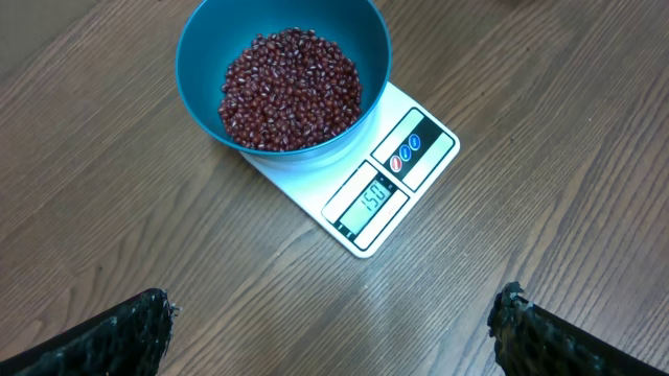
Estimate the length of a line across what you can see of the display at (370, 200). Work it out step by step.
Real size ≈ 5.2 cm
Edges: (348, 228), (383, 185)
Size in pixels = sqrt((383 - 348)^2 + (228 - 185)^2) = 55 px
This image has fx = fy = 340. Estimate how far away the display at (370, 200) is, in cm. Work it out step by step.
Distance from the camera = focal length * real size / size in pixels = 340 * 5.2 / 55 = 32.1 cm
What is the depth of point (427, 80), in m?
0.36
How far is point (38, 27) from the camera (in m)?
0.40
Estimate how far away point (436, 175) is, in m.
0.32
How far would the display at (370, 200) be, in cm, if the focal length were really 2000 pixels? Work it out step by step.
Distance from the camera = focal length * real size / size in pixels = 2000 * 5.2 / 55 = 189.1 cm
